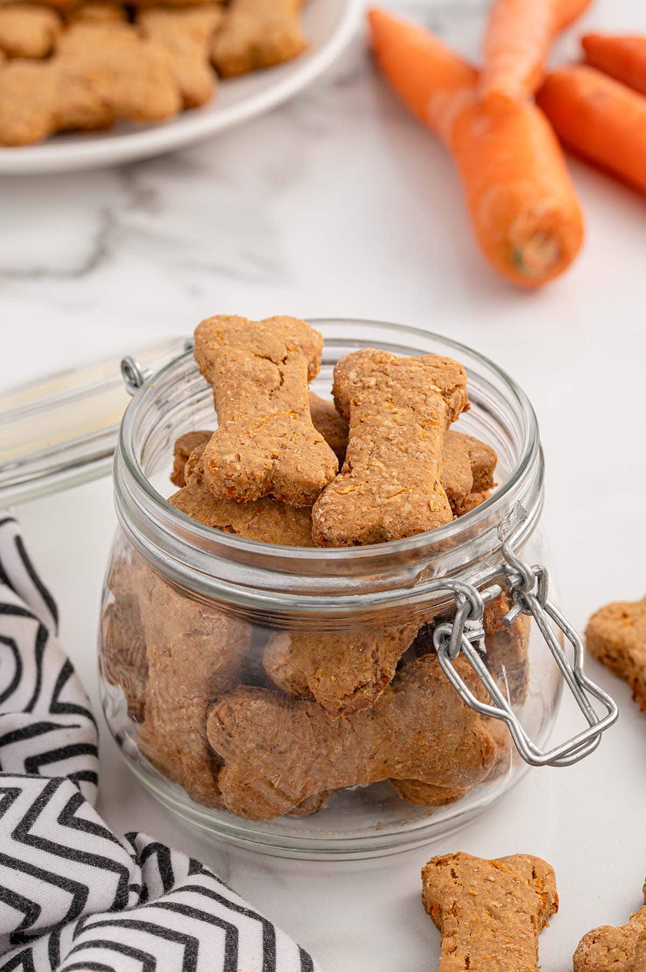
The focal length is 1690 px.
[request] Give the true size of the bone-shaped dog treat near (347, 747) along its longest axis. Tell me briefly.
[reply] The object referred to as the bone-shaped dog treat near (347, 747) is roughly 6.1 centimetres long.
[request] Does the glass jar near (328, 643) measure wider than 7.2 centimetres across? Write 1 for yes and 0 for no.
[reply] 1
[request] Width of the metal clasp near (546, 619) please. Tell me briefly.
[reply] The metal clasp near (546, 619) has a width of 2.9 centimetres.
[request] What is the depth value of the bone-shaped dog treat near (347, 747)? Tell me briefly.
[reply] The bone-shaped dog treat near (347, 747) lies at roughly 38.4 centimetres from the camera.
